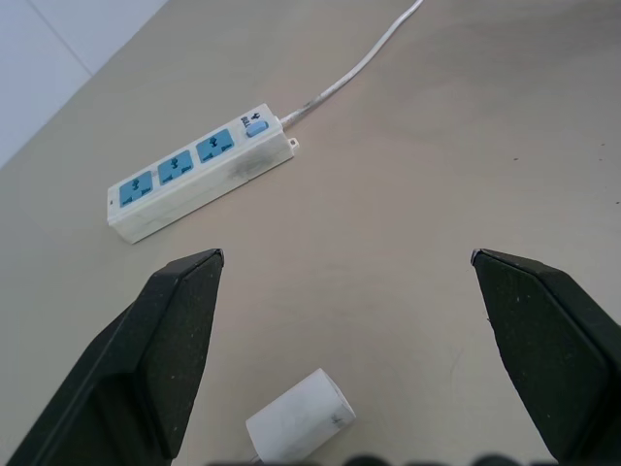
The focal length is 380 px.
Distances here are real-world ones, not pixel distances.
d(pixel (224,151), pixel (531,45)):
276 millimeters
pixel (558,180) distance from pixel (199,241):
265 millimeters
pixel (199,241) z-depth:
316 millimeters
